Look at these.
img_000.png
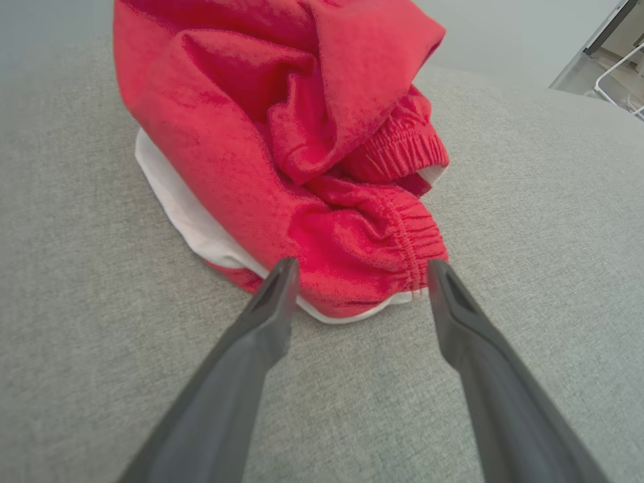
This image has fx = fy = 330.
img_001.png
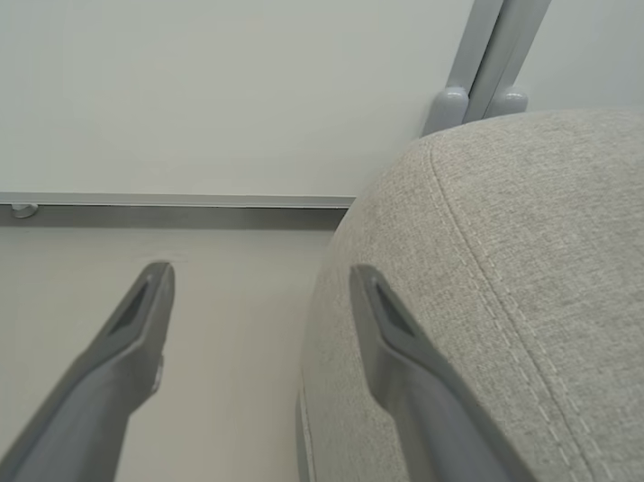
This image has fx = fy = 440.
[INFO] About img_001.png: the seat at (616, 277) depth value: 6.6 inches
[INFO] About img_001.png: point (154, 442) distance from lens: 16.2 inches
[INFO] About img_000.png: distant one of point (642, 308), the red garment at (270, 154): point (642, 308)
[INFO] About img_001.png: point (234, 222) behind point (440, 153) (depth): 15.9 inches
